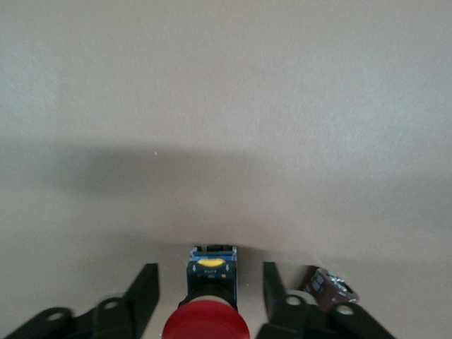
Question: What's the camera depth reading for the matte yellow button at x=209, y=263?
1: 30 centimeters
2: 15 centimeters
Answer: 2

